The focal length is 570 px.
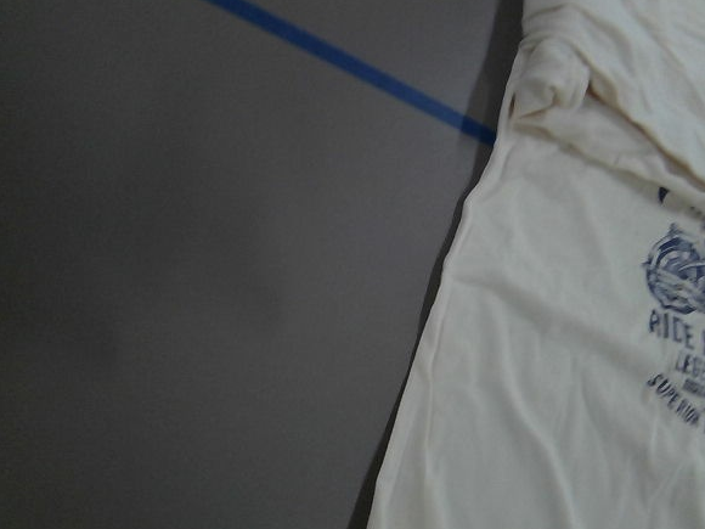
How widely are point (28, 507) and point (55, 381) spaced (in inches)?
1.94

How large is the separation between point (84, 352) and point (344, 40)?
19.3cm

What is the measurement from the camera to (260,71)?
0.28 meters

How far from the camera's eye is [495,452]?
0.29 m

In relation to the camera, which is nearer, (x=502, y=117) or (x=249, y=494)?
(x=249, y=494)

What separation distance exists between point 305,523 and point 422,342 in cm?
10.1

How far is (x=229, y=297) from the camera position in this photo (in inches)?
10.13

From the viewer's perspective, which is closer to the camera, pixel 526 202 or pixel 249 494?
pixel 249 494

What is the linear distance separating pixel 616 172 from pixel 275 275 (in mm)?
218

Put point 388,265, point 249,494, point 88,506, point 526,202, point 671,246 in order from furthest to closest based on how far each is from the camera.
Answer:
point 671,246, point 526,202, point 388,265, point 249,494, point 88,506

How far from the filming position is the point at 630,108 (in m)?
0.32

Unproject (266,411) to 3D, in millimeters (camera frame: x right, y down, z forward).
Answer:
(-39, 67, 257)

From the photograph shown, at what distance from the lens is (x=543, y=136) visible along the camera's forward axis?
32.3 cm

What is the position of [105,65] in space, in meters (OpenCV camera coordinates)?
(-0.109, -0.088, 0.253)

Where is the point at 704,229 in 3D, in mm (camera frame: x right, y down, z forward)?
(225, -23, 356)

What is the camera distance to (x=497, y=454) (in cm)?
29.0

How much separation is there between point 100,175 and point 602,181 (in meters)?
0.27

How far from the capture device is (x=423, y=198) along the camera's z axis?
0.29m

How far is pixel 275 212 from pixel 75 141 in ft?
0.29

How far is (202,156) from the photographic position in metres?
0.26

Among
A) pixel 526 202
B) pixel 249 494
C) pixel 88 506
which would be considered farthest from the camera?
pixel 526 202

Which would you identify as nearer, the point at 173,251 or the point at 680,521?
the point at 173,251

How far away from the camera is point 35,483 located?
0.23 meters
